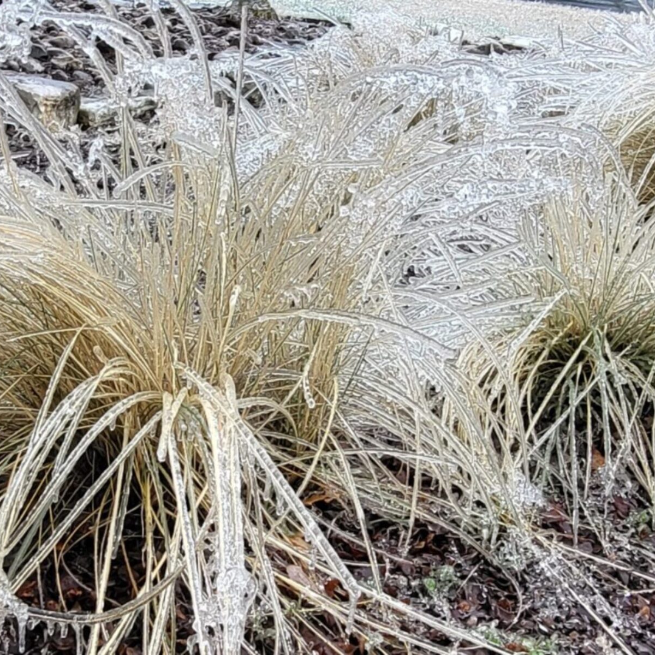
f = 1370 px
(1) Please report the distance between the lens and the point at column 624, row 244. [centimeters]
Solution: about 217 centimeters
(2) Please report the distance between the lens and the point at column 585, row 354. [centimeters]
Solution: about 214 centimeters
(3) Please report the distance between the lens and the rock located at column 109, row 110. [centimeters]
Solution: about 293 centimeters
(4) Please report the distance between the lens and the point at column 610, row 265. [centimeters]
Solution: about 213 centimeters
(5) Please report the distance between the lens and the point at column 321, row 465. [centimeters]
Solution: about 189 centimeters
